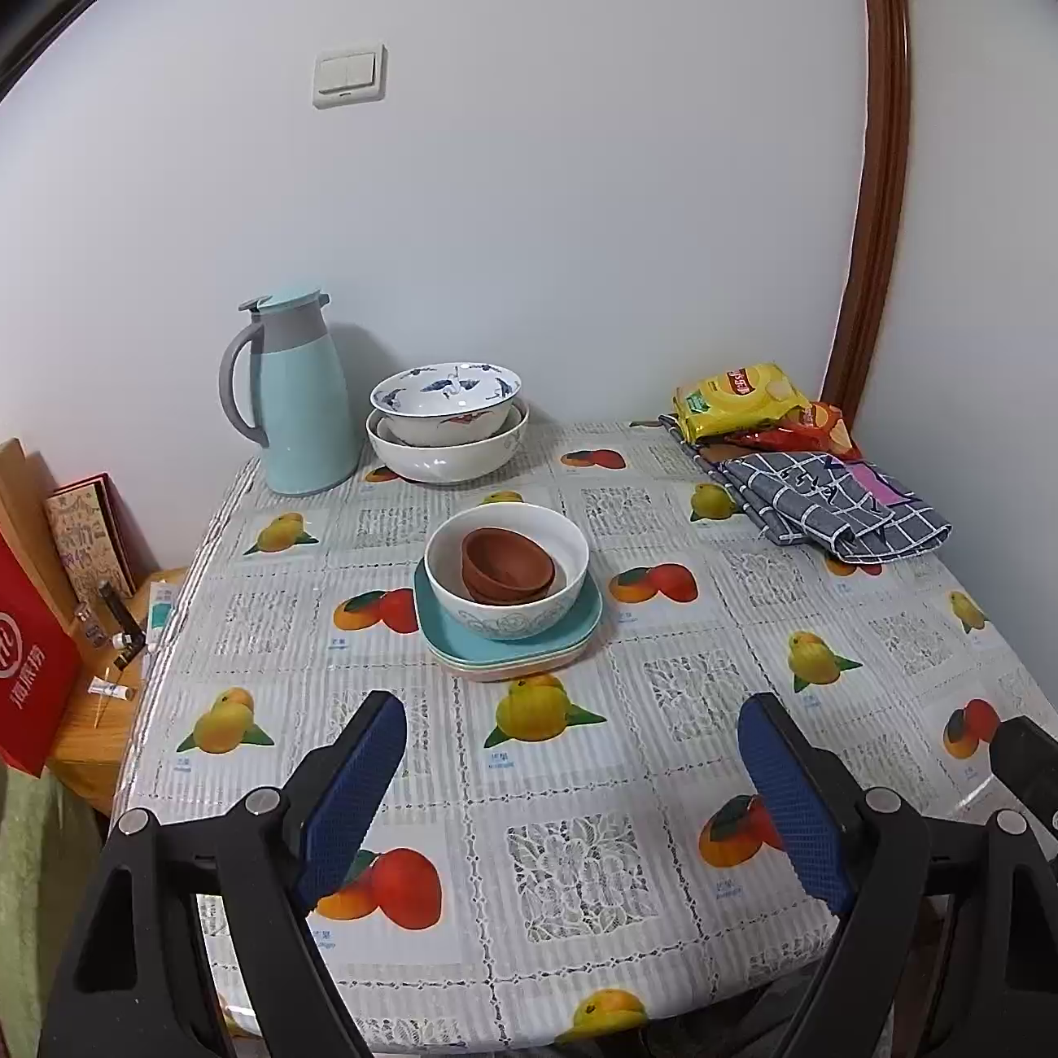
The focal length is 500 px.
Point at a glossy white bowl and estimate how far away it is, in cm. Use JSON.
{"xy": [506, 620], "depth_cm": 33.7}
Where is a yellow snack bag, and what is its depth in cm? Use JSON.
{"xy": [736, 397], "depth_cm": 64.0}
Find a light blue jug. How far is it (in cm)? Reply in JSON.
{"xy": [298, 401], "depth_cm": 47.8}
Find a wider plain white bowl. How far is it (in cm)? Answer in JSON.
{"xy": [447, 456], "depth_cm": 50.8}
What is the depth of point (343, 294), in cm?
53.5
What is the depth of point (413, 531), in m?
0.500
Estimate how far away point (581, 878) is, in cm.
26.1
